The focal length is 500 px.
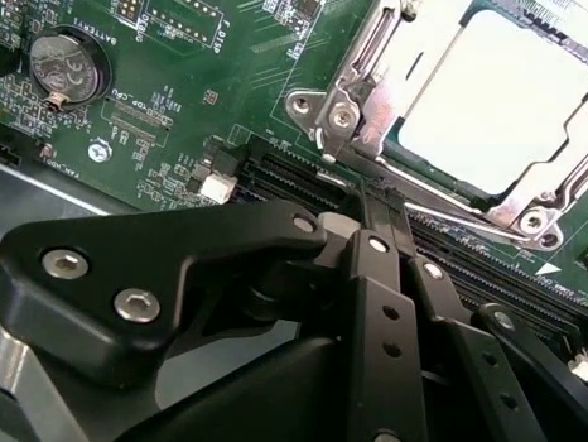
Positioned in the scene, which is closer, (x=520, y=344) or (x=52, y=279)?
(x=52, y=279)

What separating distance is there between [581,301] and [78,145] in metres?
0.185

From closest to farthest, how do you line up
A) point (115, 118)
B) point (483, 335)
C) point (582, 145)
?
point (483, 335) < point (582, 145) < point (115, 118)

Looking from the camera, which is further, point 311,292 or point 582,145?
point 582,145

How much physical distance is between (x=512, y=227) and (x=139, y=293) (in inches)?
4.90

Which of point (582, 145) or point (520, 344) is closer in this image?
point (520, 344)

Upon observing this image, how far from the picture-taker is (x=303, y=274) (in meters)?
0.109

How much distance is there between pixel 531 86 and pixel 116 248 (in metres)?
0.113

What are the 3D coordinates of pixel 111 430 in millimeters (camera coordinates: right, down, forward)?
(-24, 27, 65)

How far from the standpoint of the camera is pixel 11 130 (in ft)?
0.566

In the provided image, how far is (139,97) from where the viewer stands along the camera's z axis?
0.160 metres

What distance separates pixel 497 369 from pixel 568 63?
0.087 m

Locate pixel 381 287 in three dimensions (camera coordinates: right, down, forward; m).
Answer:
(0.018, 0.013, 0.099)

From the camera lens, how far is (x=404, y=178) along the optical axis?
154 mm

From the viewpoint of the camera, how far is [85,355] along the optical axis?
0.069 m

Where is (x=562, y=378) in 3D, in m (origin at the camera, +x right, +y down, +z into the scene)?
(0.057, 0.033, 0.099)

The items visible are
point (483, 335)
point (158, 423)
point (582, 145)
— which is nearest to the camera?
point (158, 423)

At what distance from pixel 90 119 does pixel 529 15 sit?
134 mm

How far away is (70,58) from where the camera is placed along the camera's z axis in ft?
0.495

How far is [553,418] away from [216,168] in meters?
0.106

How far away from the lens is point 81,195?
17.8 cm

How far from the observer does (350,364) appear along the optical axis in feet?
0.250

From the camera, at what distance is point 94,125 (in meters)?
0.168
